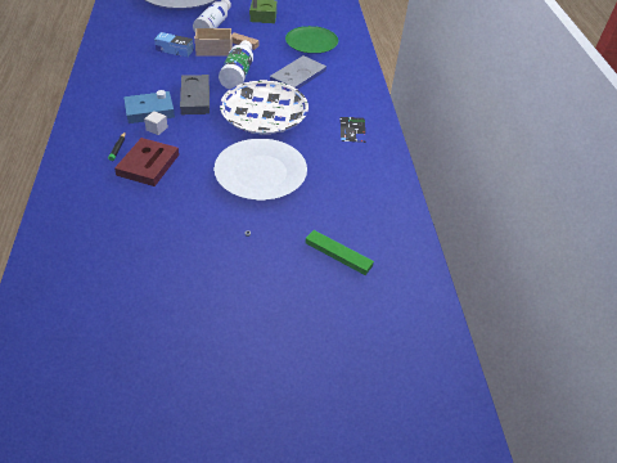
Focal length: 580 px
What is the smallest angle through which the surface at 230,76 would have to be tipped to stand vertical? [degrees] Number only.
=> 1
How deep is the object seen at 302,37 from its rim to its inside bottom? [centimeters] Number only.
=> 0.8
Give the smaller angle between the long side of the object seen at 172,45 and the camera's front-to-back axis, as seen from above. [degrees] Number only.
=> 77
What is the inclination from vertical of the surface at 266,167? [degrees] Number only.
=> 90
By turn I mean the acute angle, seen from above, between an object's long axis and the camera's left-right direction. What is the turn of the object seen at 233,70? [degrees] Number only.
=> 81
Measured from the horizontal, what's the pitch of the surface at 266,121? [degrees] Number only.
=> 0
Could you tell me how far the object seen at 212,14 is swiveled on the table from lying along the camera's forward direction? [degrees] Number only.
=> 15
